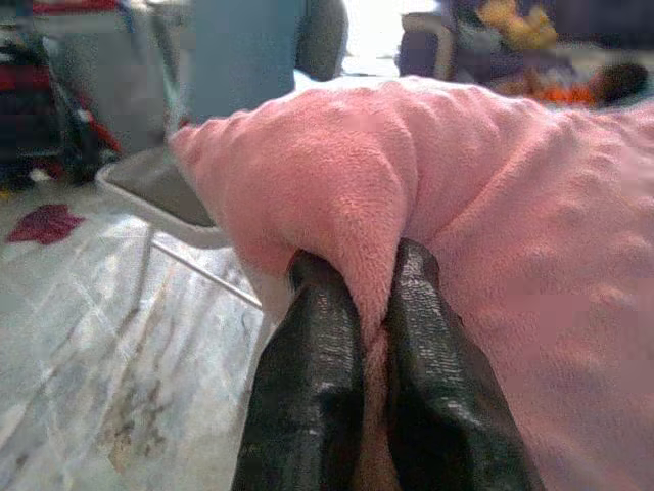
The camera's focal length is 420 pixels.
Query: For this image, determine the depth of pixel (558, 226). Report lengths in centimetres. Round it.
Result: approx. 12 centimeters
Query: I want to know how far pixel (176, 291) is from the camera. Report lengths in centimetres. Round it.
Result: approx. 114 centimeters
Query: How far away from the viewer does pixel (134, 431) sit? Report lengths in centimetres. Round it.
Result: approx. 85 centimeters
Query: Does the camera see pixel (62, 330) at a greater distance than pixel (405, 109)? True or false?
Result: true
Query: What depth does the camera see pixel (358, 162) at? Report lengths in centimetres. Round it.
Result: approx. 9 centimeters
Query: How much distance separates the camera from pixel (360, 283)? Report lengths in centimetres. Round it.
Result: approx. 7 centimeters
